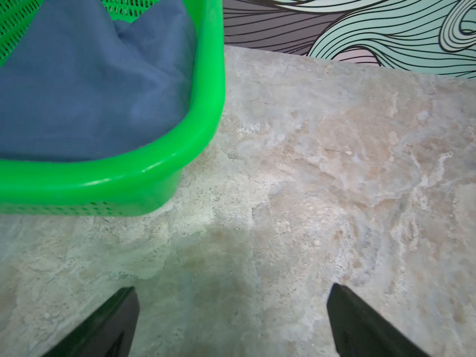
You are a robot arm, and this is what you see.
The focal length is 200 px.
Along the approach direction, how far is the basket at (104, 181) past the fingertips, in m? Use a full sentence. The forward offset of the basket at (104, 181) from the gripper's fingertips along the approach axis is 0.006 meters.
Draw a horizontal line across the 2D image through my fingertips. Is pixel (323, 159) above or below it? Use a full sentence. Pixel (323, 159) appears above the fingertips in the 2D image.
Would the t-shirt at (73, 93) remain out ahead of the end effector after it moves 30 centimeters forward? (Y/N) N
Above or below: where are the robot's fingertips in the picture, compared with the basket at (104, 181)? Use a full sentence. The robot's fingertips appear below the basket at (104, 181) in the picture.
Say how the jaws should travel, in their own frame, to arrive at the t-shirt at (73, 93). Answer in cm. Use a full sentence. The TCP reaches the t-shirt at (73, 93) after a tool-frame translation of 12.7 centimeters left, 7.4 centimeters up and 11.0 centimeters forward.
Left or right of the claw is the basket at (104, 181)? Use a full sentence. The basket at (104, 181) is positioned to the gripper's left.
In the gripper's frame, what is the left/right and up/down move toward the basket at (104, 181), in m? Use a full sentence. The in-plane displacement from the gripper axis to the basket at (104, 181) amounts to 0.049 meters left and 0.054 meters up.
